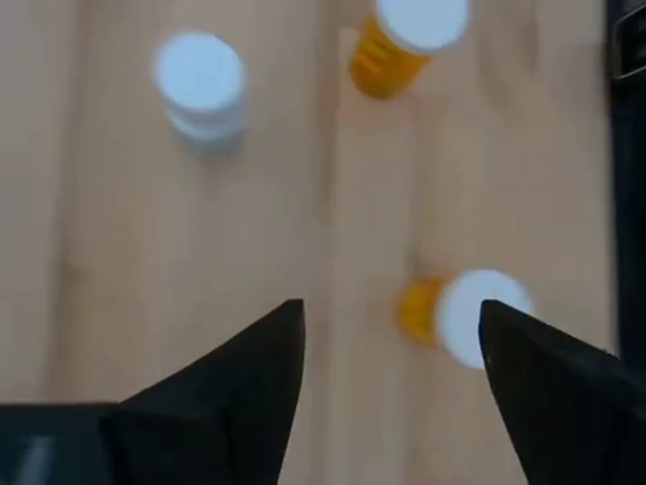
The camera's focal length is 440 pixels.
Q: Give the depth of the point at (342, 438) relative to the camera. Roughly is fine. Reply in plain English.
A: The estimated depth of the point at (342, 438) from the camera is 10 inches.
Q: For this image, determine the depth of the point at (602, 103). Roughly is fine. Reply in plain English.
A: Relative to the camera, the point at (602, 103) sits at a depth of 12 inches.
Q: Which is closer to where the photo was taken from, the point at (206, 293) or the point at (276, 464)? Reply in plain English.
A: Out of the point at (206, 293) and the point at (276, 464), closest to the camera is the point at (276, 464).
